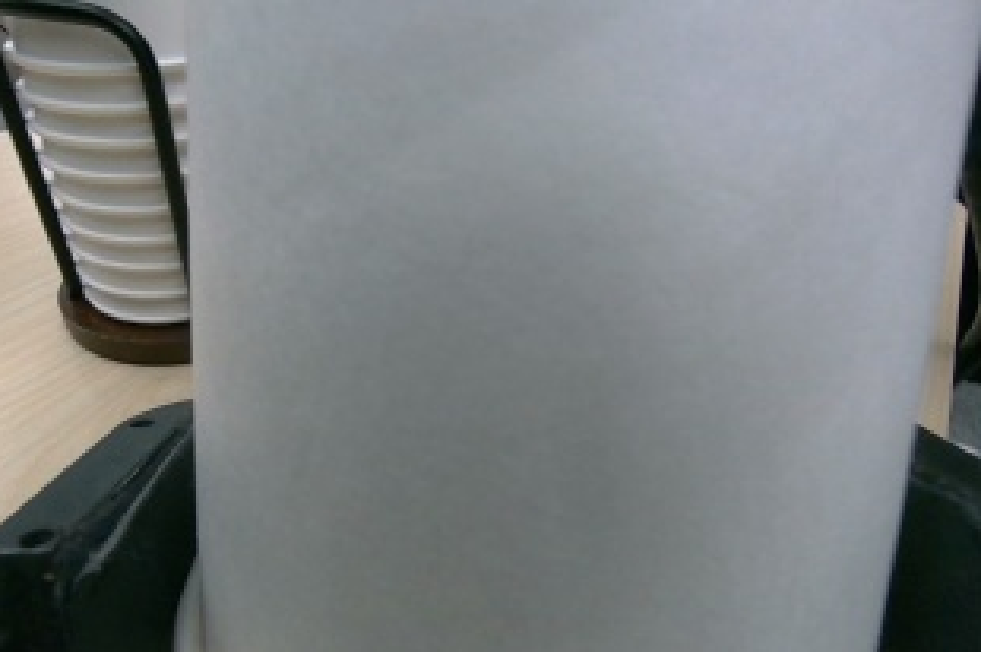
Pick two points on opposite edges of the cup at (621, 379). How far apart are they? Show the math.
Real size ≈ 6.5 cm
Edges: (197, 379), (922, 379)
Size in pixels = 922 − 197 = 725 px
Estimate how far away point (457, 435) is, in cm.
5.1
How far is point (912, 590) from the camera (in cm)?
7.1
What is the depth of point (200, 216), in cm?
6.0
